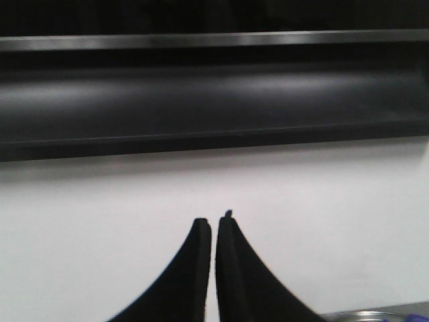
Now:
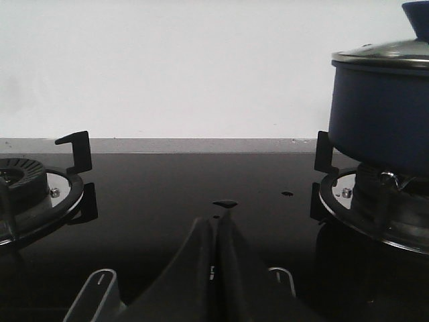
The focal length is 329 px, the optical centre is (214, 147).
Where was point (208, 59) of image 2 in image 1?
[162, 251]
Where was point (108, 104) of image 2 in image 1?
[48, 308]
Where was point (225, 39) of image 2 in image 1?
[180, 230]
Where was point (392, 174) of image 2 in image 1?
out of view
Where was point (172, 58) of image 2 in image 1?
[121, 254]
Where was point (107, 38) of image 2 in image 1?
[43, 241]
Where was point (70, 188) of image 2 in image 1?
out of view
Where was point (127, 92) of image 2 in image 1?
[69, 293]
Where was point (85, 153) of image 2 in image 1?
out of view
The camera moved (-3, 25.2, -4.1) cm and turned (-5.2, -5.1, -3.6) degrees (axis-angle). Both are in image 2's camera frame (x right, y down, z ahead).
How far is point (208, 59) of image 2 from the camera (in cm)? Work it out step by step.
Match in image 1: (162, 251)
Lens distortion: small
With the camera's turn undone = (162, 251) rotated by (5.2, 5.1, 3.6) degrees = (187, 216)
Disparity in y = 216 - 59 = 157 px
Pixels from centre = 216 - 147 = 69 px
Depth = (focal length * move down - pixels from centre * move ahead) / disparity = (329 * 25.2 - 69 * (-4.1)) / 157 = (8290.8 - (-282.9)) / 157 = 8573.7 / 157 = 54.6 cm
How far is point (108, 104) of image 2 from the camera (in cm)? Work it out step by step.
Match in image 1: (48, 308)
Lens distortion: small
With the camera's turn undone = (48, 308) rotated by (5.2, 5.1, 3.6) degrees = (80, 258)
Disparity in y = 258 - 104 = 154 px
Pixels from centre = 258 - 147 = 111 px
Depth = (focal length * move down - pixels from centre * move ahead) / disparity = (329 * 25.2 - 111 * (-4.1)) / 154 = (8290.8 - (-455.1)) / 154 = 8745.9 / 154 = 56.8 cm
